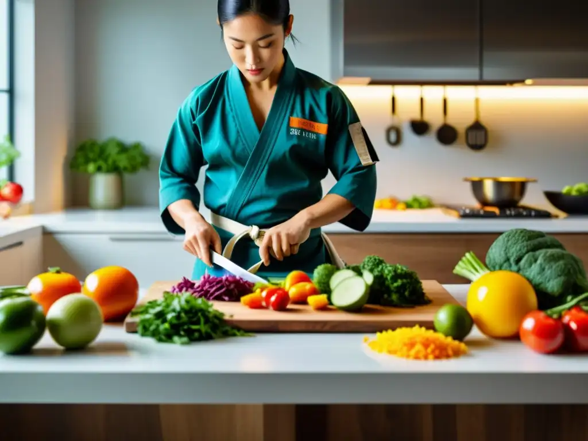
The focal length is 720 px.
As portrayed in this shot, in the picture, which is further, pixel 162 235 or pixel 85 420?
pixel 162 235

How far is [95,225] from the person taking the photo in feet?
9.65

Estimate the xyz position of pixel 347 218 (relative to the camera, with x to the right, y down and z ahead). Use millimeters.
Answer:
(137, -5, 1849)

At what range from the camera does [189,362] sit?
42.4 inches

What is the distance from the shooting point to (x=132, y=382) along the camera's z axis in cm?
102

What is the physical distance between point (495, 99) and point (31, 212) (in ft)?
7.54

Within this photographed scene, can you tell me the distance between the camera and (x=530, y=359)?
43.5 inches

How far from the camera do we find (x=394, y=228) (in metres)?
2.96

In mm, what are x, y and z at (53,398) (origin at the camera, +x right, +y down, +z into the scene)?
(-341, 252, 1025)

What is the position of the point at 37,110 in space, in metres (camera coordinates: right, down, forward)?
(-1.15, -0.49, 3.25)

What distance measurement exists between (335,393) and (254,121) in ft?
3.07

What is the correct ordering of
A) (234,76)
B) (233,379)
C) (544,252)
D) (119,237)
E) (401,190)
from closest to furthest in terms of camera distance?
1. (233,379)
2. (544,252)
3. (234,76)
4. (119,237)
5. (401,190)

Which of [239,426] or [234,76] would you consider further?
[234,76]

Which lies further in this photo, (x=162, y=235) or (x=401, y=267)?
(x=162, y=235)

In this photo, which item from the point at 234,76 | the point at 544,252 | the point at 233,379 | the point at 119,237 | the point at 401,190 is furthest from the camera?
the point at 401,190

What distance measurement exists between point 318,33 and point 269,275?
6.77 ft

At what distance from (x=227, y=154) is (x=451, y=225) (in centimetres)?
140

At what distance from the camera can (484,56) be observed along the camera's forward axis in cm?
321

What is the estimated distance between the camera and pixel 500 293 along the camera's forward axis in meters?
1.21

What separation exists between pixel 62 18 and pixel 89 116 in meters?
0.50

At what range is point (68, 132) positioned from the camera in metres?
3.62

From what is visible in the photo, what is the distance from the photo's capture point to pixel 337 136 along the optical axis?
182cm

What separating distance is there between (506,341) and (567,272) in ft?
0.59
